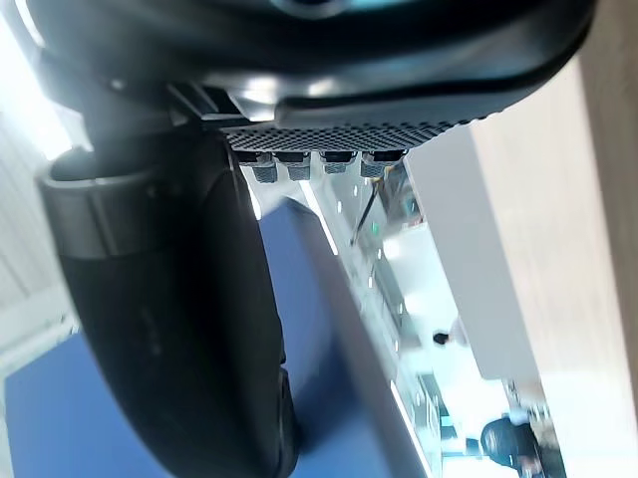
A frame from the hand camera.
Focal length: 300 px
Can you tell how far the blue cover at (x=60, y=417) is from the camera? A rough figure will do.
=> About 0.18 m.
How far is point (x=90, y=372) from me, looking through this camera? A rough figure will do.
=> Maybe 0.18 m.
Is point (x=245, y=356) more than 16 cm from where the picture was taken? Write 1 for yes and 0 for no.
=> 0
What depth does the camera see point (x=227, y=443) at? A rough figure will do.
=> Maybe 0.07 m.
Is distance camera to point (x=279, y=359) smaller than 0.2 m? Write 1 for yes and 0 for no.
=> 1
